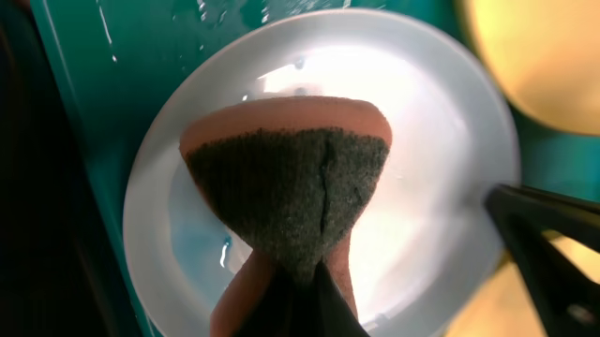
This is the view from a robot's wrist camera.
Question: What's the distance from my viewpoint to point (271, 123), in centimetres? Reply in plain English.
Answer: Looking through the camera, point (271, 123) is about 8.2cm away.

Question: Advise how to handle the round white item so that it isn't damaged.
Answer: Hold it gently but securely by the rim, and set it down softly so it doesn't chip or slip.

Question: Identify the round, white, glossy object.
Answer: It is a white plate.

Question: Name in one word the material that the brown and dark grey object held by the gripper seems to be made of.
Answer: Sponge

